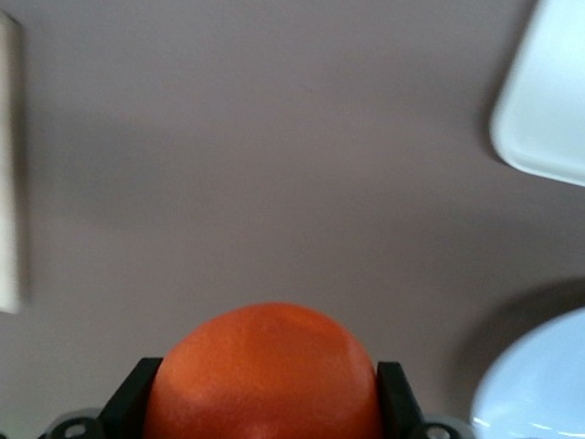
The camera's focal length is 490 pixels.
Query: What depth would a depth sensor at the camera report for the spot at pixel column 69, row 33? Answer in a sentence.
Result: The picture puts the spot at pixel column 69, row 33 at a depth of 0.327 metres.
Query: What depth would a depth sensor at the camera report for the spot at pixel column 527, row 198? Answer in a sentence.
Result: The picture puts the spot at pixel column 527, row 198 at a depth of 0.352 metres.
Query: What depth would a depth sensor at the camera report for the spot at pixel column 89, row 257? Answer in a sentence.
Result: The picture puts the spot at pixel column 89, row 257 at a depth of 0.402 metres.
Query: What depth would a depth sensor at the camera report for the spot at pixel column 479, row 428? Answer in a sentence.
Result: The picture puts the spot at pixel column 479, row 428 at a depth of 0.409 metres.
Query: What depth would a depth sensor at the camera report for the spot at pixel column 35, row 316? Answer in a sentence.
Result: The picture puts the spot at pixel column 35, row 316 at a depth of 0.433 metres.
